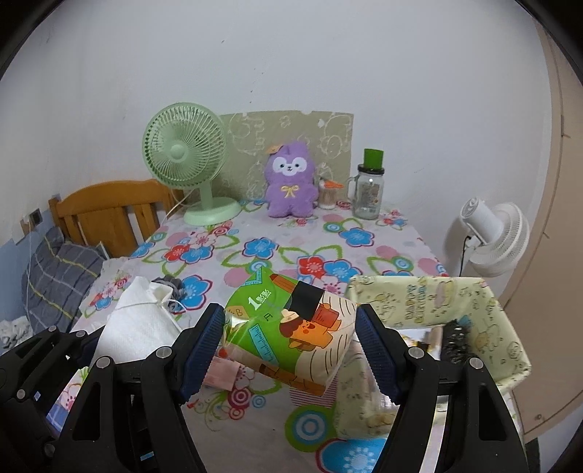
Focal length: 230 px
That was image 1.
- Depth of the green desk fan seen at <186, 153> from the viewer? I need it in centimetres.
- 42.1 cm.
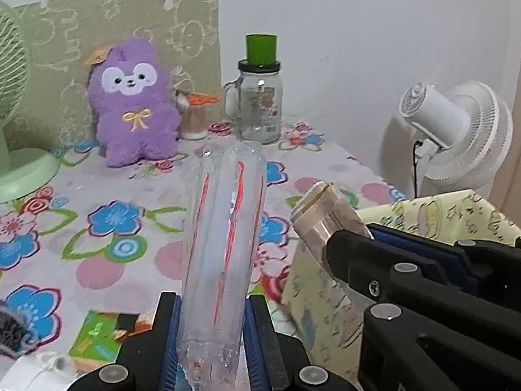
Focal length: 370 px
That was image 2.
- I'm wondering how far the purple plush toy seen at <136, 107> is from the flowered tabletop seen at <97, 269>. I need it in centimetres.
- 28.9 cm.
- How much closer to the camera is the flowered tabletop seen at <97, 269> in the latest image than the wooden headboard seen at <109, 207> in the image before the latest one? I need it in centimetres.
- 32.4 cm.
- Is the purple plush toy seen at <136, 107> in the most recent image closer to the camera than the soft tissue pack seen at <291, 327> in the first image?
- Nope.
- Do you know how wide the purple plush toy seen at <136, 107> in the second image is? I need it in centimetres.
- 13.3 cm.
